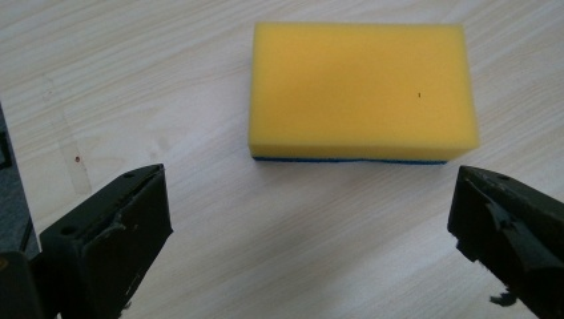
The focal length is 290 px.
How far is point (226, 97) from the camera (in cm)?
18.1
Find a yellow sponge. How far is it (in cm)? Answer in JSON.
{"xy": [361, 92], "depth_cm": 14.1}
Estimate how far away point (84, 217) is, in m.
0.06
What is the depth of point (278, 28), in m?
0.15
